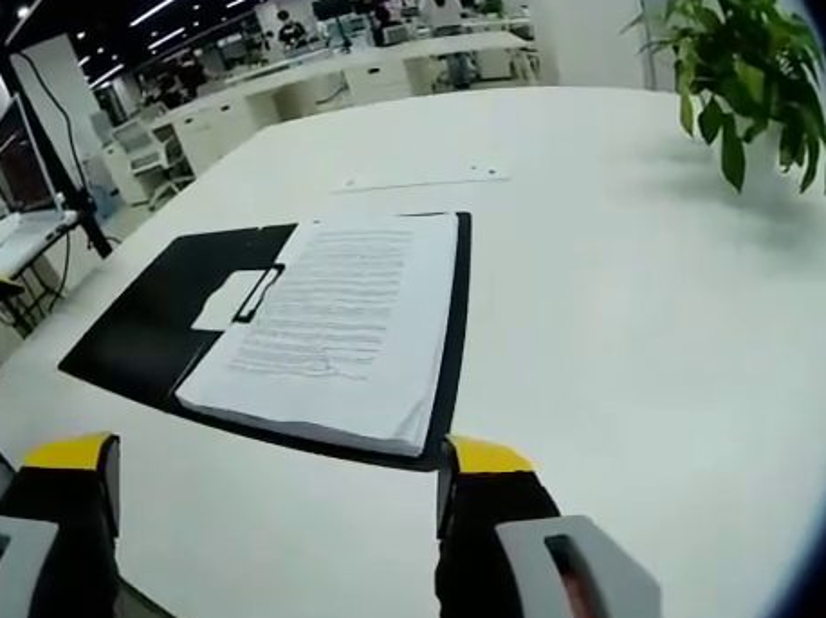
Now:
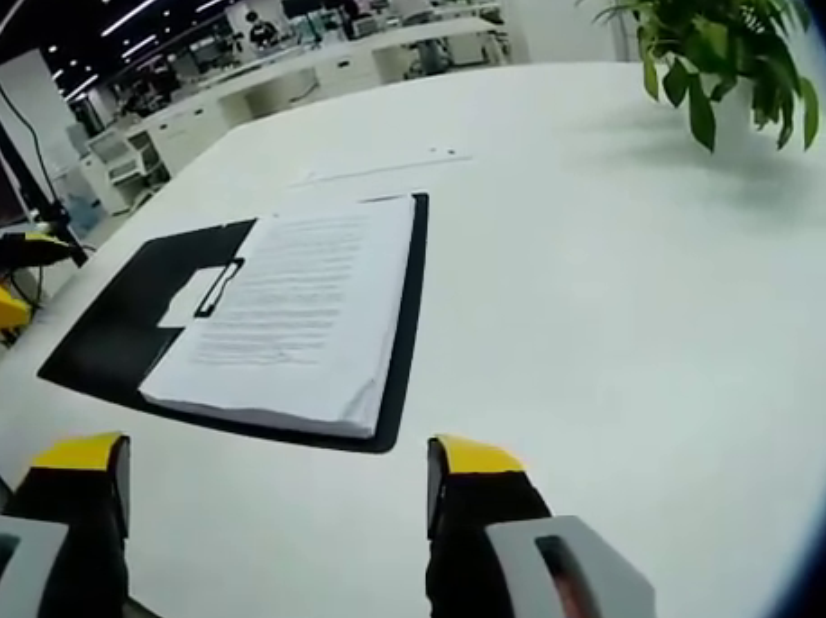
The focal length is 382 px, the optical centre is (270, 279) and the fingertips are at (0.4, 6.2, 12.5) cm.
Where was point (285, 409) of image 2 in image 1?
[334, 424]
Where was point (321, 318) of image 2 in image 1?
[369, 332]
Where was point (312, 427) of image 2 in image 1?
[362, 444]
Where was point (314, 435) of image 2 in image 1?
[364, 451]
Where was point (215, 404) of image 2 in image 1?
[259, 414]
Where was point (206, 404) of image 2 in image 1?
[249, 414]
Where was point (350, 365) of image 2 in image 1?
[400, 383]
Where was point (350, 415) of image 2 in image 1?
[403, 433]
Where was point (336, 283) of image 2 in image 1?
[382, 298]
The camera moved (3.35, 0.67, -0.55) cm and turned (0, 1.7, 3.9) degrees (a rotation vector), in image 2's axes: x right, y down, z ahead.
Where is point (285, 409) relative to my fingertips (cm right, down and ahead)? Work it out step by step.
In image 1: (334, 424)
Lens distortion: too large to triangulate
Depth by eye ≈ 25.6 cm
Right of the camera ≈ 1.1 cm
Down from the camera ≈ 9.2 cm
From the fingertips = (right, down, depth) − fingertips = (1.1, 9.2, 25.6) − (0.4, 6.2, 12.5) = (0.7, 3.0, 13.1) cm
Is that point where the fingertips would close? no
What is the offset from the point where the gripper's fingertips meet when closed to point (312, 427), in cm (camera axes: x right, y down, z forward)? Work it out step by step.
In image 1: (362, 444)
Lens distortion: too large to triangulate
Depth by eye ≈ 24.6 cm
Right of the camera ≈ 2.9 cm
Down from the camera ≈ 10.2 cm
From the fingertips = (right, down, depth) − fingertips = (2.9, 10.2, 24.6) − (0.4, 6.2, 12.5) = (2.5, 4.0, 12.1) cm
Is that point where the fingertips would close? no
